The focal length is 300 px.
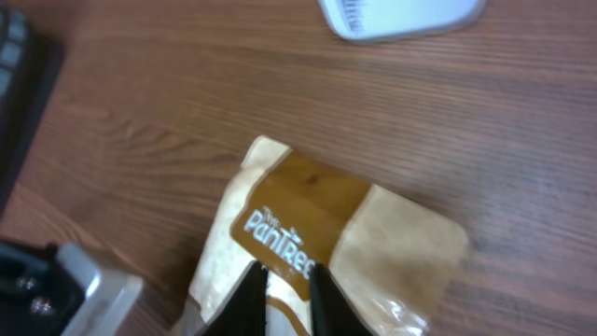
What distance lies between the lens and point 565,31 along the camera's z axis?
16.5cm

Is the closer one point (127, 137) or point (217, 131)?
point (217, 131)

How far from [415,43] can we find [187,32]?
0.218 metres

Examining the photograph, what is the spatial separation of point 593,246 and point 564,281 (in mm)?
21

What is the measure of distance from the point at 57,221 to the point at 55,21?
0.968 ft

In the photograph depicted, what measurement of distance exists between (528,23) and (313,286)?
197 mm

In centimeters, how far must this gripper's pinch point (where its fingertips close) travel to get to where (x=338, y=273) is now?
6.8

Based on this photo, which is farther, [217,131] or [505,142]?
[217,131]

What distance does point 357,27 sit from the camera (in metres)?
0.200

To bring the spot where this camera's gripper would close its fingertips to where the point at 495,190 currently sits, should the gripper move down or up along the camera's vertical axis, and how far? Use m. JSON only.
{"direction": "up", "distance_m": 0.022}

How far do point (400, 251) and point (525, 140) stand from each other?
0.299ft

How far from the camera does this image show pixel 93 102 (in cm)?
34.5

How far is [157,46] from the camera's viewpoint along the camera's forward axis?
31.6cm

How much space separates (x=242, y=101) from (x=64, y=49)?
318 millimetres

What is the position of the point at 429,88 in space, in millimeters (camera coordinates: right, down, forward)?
(84, -49, 190)

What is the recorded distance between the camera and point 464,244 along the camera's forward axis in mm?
164

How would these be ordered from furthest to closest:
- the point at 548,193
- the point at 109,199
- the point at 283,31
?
the point at 109,199
the point at 283,31
the point at 548,193

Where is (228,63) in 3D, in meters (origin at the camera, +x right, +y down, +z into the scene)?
(-0.060, -0.091, 0.267)

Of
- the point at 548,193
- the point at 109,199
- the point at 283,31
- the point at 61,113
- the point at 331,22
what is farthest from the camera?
the point at 61,113

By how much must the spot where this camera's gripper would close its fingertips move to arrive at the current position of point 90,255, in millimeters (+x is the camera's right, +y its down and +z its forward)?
(-97, 7, 46)

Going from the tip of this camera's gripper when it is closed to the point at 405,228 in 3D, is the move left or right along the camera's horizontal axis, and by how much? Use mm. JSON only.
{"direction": "right", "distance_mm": 60}

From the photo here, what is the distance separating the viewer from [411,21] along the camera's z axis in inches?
7.37

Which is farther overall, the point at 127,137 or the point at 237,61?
the point at 127,137

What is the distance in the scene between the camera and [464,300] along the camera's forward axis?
0.160 meters

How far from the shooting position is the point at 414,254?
0.160 m

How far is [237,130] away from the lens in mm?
248

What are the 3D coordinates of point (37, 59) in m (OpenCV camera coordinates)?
(-0.321, -0.133, 0.372)
